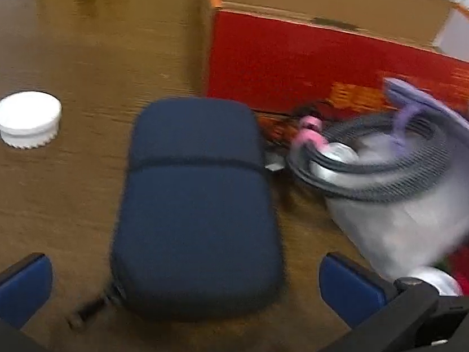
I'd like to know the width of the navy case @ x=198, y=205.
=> 0.069 metres.
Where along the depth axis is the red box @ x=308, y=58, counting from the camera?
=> 0.262 metres.
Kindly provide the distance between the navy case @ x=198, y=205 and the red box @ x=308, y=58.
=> 0.139 metres.
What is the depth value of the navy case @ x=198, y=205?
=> 0.181 metres.
